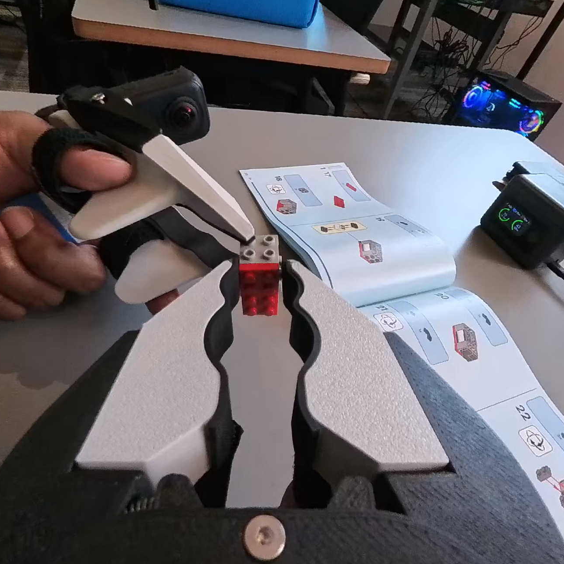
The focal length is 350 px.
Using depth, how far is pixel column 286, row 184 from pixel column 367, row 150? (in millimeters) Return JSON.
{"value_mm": 154}

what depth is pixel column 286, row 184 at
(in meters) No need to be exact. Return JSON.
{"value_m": 0.36}

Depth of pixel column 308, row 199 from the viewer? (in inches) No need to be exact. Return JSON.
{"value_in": 14}

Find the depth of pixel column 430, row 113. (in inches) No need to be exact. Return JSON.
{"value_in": 112}

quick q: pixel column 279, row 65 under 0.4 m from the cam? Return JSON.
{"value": false}

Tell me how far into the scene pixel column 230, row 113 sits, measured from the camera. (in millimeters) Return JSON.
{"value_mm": 448}

